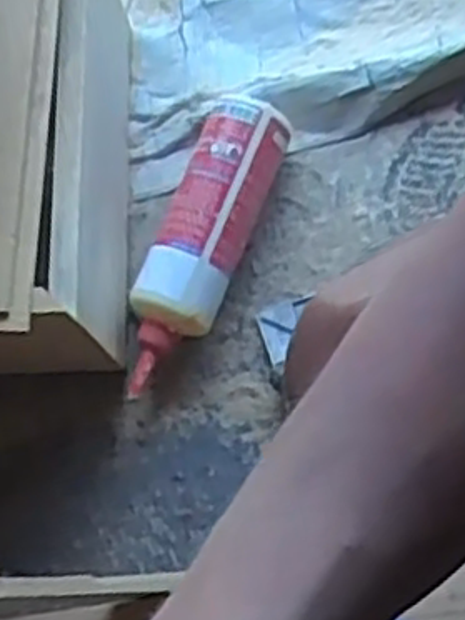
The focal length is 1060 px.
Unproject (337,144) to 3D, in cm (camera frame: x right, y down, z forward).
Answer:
(8.5, -13.2, 85.4)

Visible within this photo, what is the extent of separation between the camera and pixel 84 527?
81.4cm

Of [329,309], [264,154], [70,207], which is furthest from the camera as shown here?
[264,154]

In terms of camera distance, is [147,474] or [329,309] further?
[147,474]

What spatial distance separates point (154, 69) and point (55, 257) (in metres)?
0.248

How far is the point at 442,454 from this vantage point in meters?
0.328

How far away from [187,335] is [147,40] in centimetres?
26.4

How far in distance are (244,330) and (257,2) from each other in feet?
0.935

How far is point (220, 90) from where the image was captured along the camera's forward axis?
34.24 inches

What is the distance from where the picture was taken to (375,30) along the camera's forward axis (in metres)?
0.871

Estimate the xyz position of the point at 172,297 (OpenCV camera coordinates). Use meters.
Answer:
(-0.044, -0.009, 0.789)

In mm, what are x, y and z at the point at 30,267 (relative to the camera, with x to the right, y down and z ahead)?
(-130, -27, 705)

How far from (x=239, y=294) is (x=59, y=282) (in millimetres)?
172

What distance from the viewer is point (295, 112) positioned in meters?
0.849

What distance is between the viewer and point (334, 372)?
0.354 m

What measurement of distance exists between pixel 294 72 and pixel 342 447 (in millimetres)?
584

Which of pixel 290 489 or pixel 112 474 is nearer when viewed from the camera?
pixel 290 489

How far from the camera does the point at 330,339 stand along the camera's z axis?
0.426 m

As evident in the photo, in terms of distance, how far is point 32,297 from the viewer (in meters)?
0.699

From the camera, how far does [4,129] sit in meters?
0.723

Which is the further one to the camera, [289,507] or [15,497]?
[15,497]

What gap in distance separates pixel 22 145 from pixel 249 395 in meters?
0.249

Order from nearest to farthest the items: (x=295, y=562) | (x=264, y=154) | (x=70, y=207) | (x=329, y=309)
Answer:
(x=295, y=562)
(x=329, y=309)
(x=70, y=207)
(x=264, y=154)
